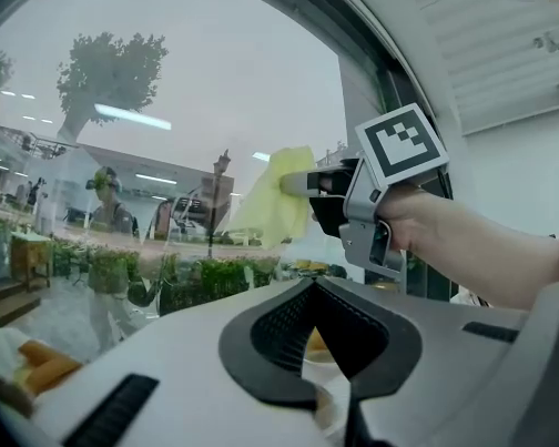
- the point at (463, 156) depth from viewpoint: 93.5 cm
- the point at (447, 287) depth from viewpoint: 57.4 cm
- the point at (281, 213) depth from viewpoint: 20.8 cm
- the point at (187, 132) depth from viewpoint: 39.3 cm
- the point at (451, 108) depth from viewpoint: 91.2 cm
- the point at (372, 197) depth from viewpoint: 12.4 cm
